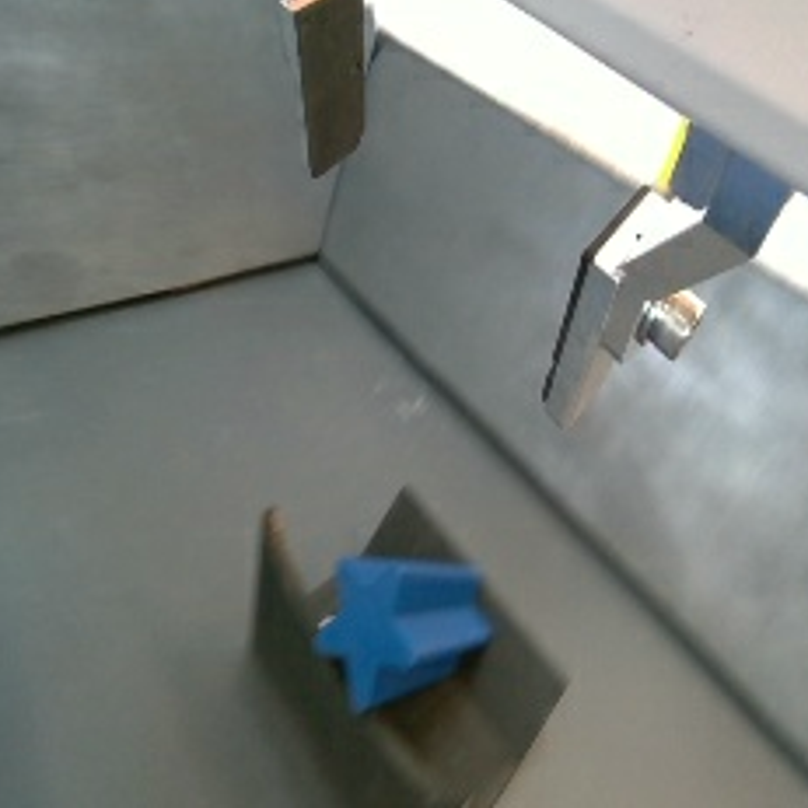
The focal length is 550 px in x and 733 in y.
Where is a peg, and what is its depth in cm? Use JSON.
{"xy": [404, 624], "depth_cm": 21.0}
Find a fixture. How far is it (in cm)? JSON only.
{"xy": [463, 739], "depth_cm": 26.9}
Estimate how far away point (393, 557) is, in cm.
32.0
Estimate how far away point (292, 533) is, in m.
0.334
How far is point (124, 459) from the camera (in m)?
0.339
